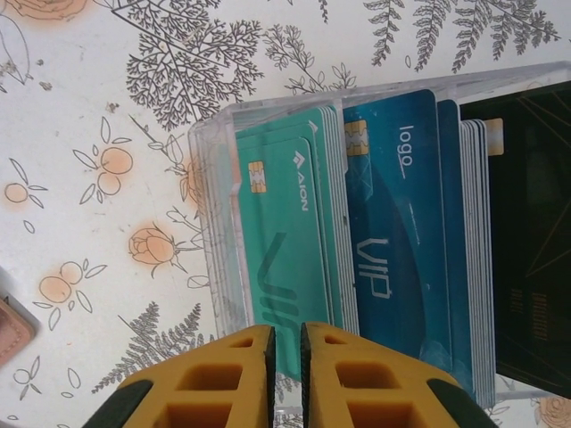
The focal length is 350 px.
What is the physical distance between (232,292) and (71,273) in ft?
0.226

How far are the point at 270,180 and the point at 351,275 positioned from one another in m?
0.041

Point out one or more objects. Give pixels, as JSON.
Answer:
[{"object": "clear plastic box", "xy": [214, 223]}]

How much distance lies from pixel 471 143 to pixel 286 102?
81mm

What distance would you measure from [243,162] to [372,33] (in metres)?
0.084

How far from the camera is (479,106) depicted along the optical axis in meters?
0.106

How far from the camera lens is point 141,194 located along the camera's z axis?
149 millimetres

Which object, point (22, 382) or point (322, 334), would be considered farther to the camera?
point (22, 382)

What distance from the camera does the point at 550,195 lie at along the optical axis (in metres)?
0.098

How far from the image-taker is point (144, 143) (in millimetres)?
147

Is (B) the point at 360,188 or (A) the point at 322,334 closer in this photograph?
(A) the point at 322,334

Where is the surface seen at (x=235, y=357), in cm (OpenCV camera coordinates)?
(-1.0, 3.0, 7.2)

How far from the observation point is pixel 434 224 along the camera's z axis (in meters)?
0.103

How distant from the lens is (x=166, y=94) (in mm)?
146

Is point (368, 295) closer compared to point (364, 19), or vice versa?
point (368, 295)

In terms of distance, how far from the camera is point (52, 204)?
145 millimetres

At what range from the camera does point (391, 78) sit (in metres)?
0.156

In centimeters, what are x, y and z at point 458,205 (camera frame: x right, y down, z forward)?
(4.8, -0.2, 9.8)
